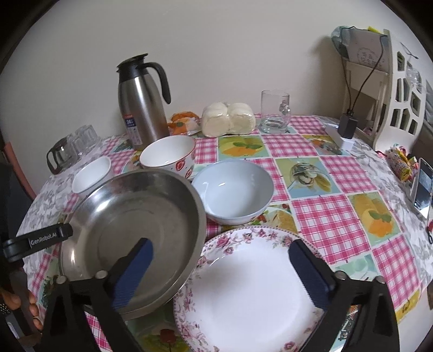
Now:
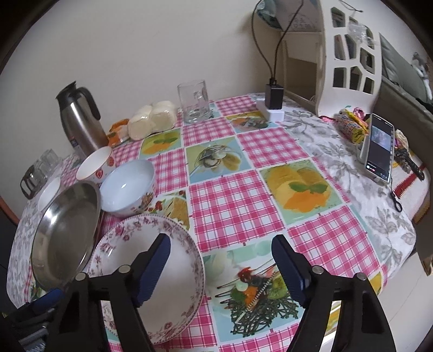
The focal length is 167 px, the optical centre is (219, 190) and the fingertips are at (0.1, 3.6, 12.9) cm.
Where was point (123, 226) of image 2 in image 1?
[230, 236]
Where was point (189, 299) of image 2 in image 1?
[311, 314]
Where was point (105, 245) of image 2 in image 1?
[200, 259]
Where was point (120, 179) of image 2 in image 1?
[217, 177]
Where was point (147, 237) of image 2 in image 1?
[256, 252]
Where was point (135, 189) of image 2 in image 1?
[239, 193]
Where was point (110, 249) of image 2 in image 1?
[204, 264]
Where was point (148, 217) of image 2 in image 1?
[266, 229]
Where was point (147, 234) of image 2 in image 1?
[257, 248]
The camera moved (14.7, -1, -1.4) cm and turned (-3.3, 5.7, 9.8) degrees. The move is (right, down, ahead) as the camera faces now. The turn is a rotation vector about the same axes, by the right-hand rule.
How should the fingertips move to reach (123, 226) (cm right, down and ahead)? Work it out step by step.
Match in image 1: (230, 236)
Lens distortion: too large to triangulate
Depth ≈ 21.9 cm
Right of the camera ≈ -14.6 cm
Down from the camera ≈ 5.4 cm
From the fingertips = (right, down, depth) - fingertips = (-14.6, 5.4, 21.9) - (0.1, 3.6, 12.9) = (-14.7, 1.8, 9.0) cm
Is that point where the fingertips would close? no
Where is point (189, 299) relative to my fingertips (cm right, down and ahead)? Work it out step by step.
Match in image 1: (311, 314)
Lens distortion: too large to triangulate
Depth ≈ 15.9 cm
Right of the camera ≈ -3.4 cm
Down from the camera ≈ 12.4 cm
From the fingertips = (right, down, depth) - fingertips = (-3.4, 12.4, 15.9) - (0.1, 3.6, 12.9) = (-3.5, 8.8, 3.0) cm
Is that point where the fingertips would close? no
